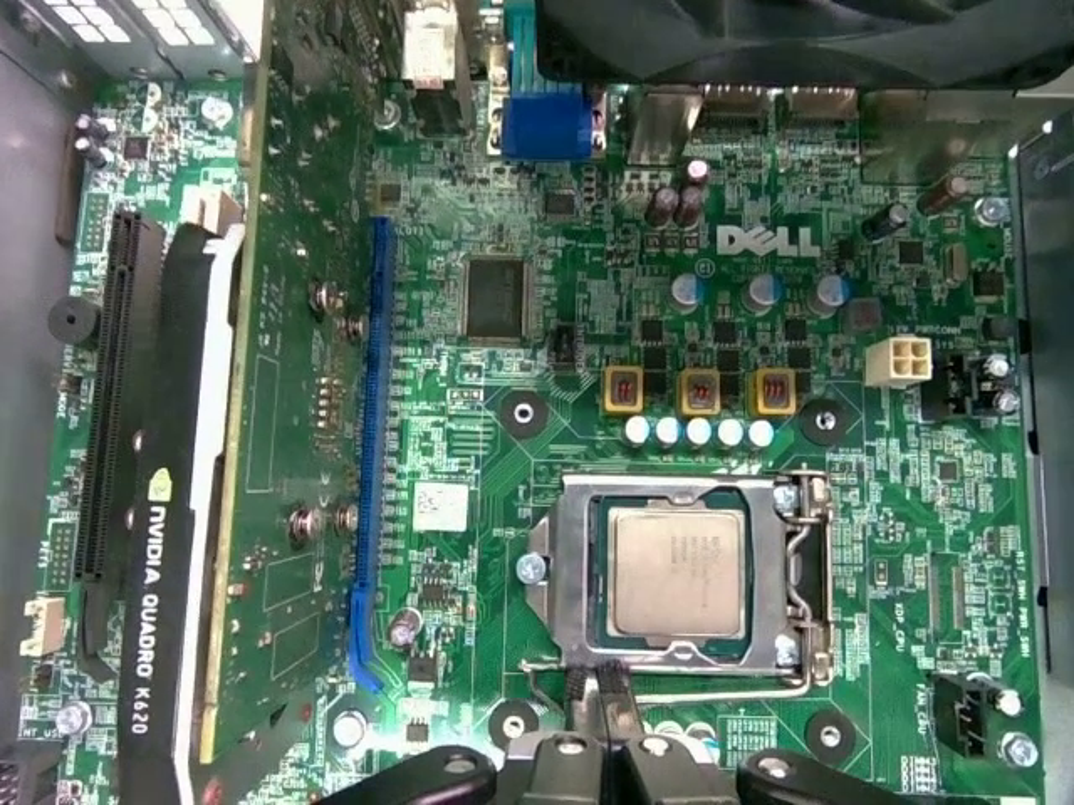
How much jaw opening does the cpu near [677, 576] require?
1.2 inches
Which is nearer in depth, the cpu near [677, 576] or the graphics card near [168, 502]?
the graphics card
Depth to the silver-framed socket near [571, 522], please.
6.3 inches
